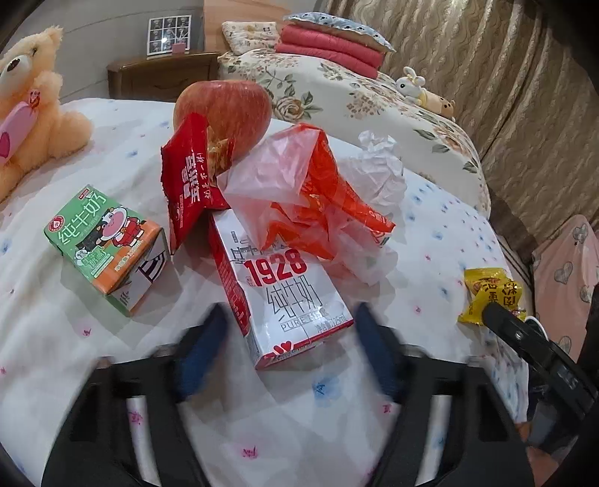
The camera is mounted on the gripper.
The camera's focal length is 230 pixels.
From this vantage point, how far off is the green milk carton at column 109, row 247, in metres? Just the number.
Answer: 0.092
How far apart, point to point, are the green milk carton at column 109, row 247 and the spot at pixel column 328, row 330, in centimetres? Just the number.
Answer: 11.4
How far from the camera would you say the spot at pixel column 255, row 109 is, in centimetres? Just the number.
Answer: 16.9
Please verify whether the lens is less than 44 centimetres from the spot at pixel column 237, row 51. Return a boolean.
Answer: false
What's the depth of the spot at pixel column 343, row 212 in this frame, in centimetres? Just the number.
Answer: 9.8
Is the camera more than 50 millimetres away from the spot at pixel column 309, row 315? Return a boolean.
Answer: true
